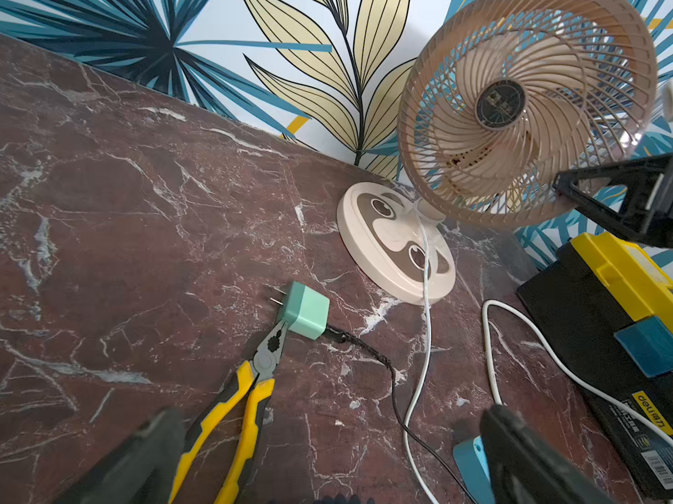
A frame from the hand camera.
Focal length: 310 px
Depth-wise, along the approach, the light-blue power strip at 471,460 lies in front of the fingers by 12.2 centimetres.
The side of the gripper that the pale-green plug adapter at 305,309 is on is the left.
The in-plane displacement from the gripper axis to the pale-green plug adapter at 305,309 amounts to 2.5 centimetres to the left and 10.7 centimetres down.
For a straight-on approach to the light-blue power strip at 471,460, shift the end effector 14.0 centimetres to the right and 23.4 centimetres down.
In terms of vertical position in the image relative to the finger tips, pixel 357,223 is further up.
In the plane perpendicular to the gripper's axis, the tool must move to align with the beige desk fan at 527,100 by 22.1 centimetres to the right and 6.3 centimetres up.
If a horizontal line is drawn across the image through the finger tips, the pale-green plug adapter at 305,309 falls above it.
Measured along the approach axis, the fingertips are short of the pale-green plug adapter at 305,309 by 18.5 centimetres.
